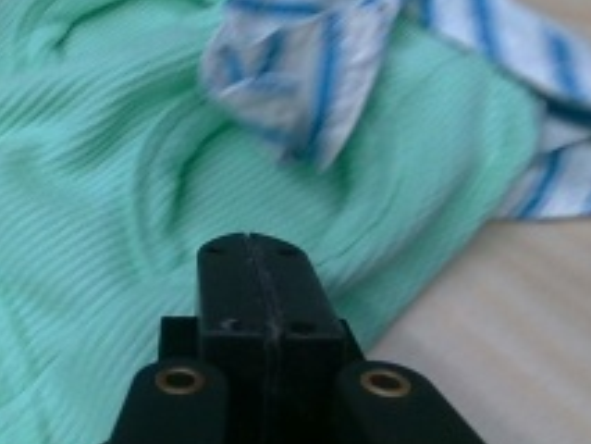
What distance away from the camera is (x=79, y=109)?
0.437 feet

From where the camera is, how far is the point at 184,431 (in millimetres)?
59

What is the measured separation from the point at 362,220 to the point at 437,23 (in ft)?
0.20

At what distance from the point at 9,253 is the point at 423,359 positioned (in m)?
0.09

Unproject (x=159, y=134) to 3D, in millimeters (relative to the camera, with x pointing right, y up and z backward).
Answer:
(-30, 19, -131)

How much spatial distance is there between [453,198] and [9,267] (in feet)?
0.32

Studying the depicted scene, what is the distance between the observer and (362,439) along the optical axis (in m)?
0.06

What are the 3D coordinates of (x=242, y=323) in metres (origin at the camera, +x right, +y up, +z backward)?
(-0.007, -0.012, -0.074)

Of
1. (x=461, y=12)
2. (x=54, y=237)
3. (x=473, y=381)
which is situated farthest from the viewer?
(x=461, y=12)

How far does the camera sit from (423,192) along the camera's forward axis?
0.13 metres

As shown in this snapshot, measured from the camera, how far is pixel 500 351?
141 millimetres

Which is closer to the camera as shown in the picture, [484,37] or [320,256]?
[320,256]

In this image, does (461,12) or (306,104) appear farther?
(461,12)

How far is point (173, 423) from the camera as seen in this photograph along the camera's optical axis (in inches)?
2.35

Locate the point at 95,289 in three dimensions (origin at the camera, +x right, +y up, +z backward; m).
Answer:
(-0.038, -0.013, -0.111)

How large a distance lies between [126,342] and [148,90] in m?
0.06

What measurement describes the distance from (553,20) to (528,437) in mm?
117

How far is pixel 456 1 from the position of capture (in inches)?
6.28

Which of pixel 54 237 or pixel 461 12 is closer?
pixel 54 237

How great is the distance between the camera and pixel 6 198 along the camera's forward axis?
0.13 m

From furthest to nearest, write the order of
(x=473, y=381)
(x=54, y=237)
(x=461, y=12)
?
(x=461, y=12)
(x=473, y=381)
(x=54, y=237)

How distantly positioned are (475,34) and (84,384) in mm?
121

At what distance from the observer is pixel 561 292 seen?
14.7 cm
